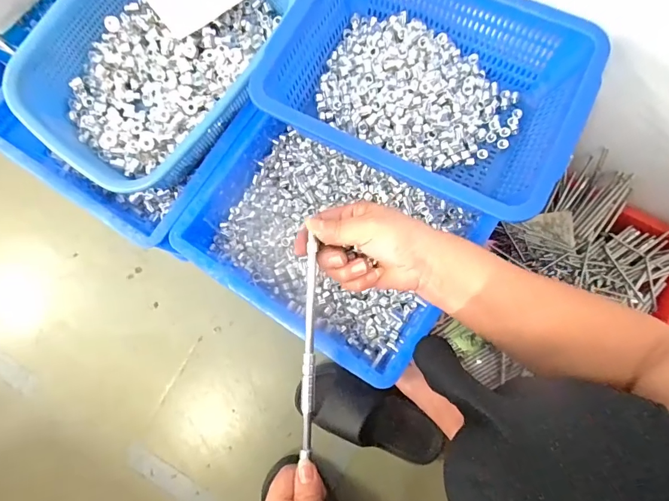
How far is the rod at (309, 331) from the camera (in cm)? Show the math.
Edge pixels: (313, 234), (305, 460)
Physical size ≈ 20.3 cm
Size in the image = √((313 − 305)² + (460 − 234)²) = 226 px
Focal length ≈ 390 px
Distance from the camera = focal length × physical size / size in the image = 390 × 20.3 / 226 = 35.0 cm
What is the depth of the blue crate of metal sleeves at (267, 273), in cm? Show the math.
Edge pixels: (209, 175), (439, 317)
Physical size ≈ 33.2 cm
Size in the image = √((439 − 209)² + (317 − 175)²) = 270 px
Distance from the camera = focal length × physical size / size in the image = 390 × 33.2 / 270 = 48.0 cm
